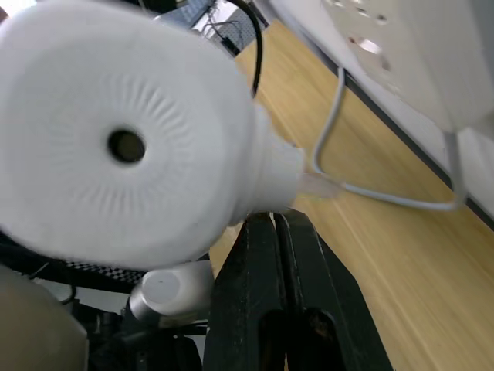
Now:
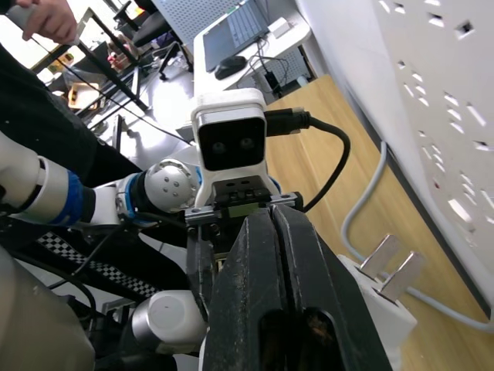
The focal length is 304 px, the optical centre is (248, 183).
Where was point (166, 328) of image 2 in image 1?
[164, 302]
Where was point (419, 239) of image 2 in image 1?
[388, 147]
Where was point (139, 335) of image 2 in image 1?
[139, 315]
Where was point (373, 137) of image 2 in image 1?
[330, 66]
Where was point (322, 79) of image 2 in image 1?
[272, 25]
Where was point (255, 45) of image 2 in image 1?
[205, 15]
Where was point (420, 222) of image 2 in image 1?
[386, 131]
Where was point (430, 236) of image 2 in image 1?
[398, 140]
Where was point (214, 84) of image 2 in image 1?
hidden
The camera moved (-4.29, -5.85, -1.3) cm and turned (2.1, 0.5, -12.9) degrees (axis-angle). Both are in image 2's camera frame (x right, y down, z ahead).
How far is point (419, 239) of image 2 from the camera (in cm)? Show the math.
Same point in image 1: (388, 147)
Lens distortion: small
Corrected for the turn = (388, 147) rotated by (-2.1, -0.5, 12.9) degrees = (388, 190)
Shift in y = 190 − 239 = -49 px
Pixels from centre = 190 − 183 = 7 px
Depth = (focal length × move down − pixels from centre × move ahead) / shift = (304 × (-5.85) − 7 × (-1.3)) / (-49) = (-1778.4 − (-9.1)) / (-49) = -1769.3 / (-49) = 36.1 cm
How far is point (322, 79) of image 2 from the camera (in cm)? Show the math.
Same point in image 1: (272, 25)
Lens distortion: small
Corrected for the turn = (272, 25) rotated by (-2.1, -0.5, 12.9) degrees = (302, 48)
Shift in y = 48 − 79 = -31 px
Pixels from centre = 48 − 183 = -135 px
Depth = (focal length × move down − pixels from centre × move ahead) / shift = (304 × (-5.85) − (-135) × (-1.3)) / (-31) = (-1778.4 − 175.5) / (-31) = -1953.9 / (-31) = 63.0 cm
